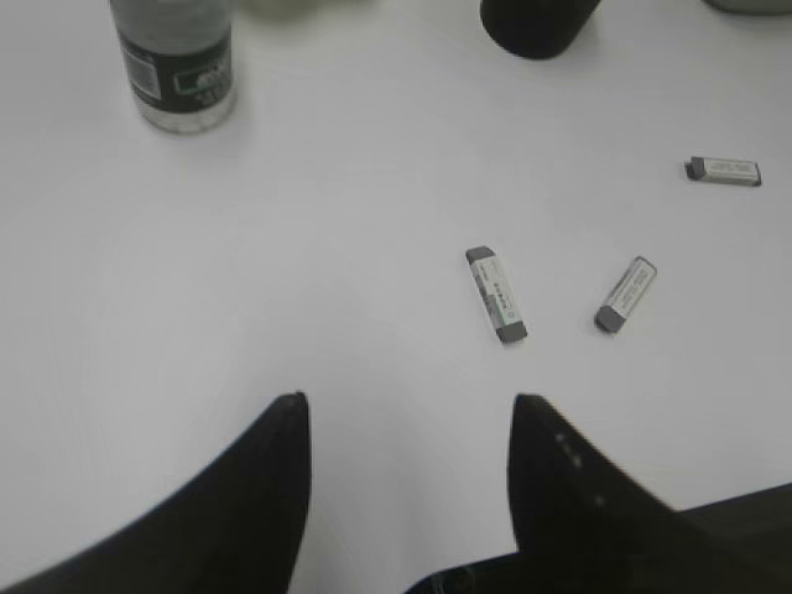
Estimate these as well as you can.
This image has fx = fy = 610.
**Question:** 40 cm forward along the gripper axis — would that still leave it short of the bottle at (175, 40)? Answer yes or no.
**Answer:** no

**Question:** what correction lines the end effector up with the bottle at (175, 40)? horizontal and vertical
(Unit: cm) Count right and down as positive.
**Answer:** (-11, -7)

